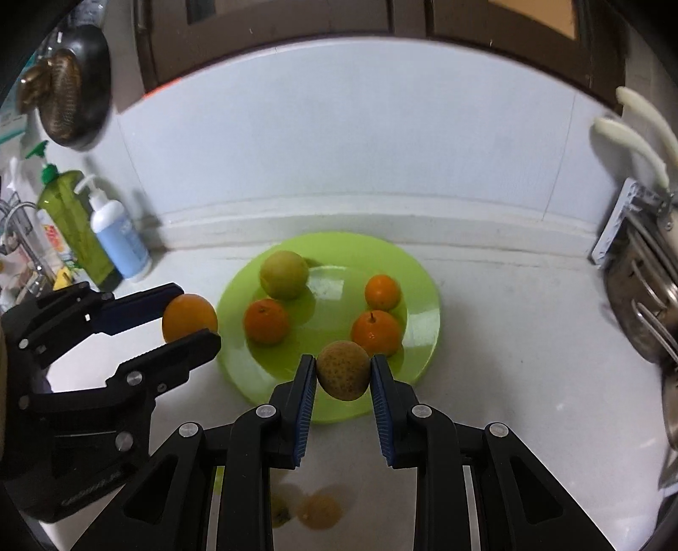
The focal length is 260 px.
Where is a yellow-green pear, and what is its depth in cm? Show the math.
Position in the image: (284, 274)
Edge pixels: (260, 270), (307, 280)
Span in pixels = sqrt((307 - 260)^2 + (280 - 270)^2) = 48 px
True span ≈ 4.9 cm
Depth = focal length * true span / span in pixels = 260 * 4.9 / 48 = 26.5 cm
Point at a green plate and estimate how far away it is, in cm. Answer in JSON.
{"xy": [420, 288], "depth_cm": 25.2}
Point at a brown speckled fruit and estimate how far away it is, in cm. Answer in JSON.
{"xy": [343, 369], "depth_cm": 11.2}
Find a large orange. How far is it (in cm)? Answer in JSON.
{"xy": [190, 316], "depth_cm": 12.0}
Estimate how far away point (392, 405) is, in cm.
8.2
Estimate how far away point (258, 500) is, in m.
0.04
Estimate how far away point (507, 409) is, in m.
0.18
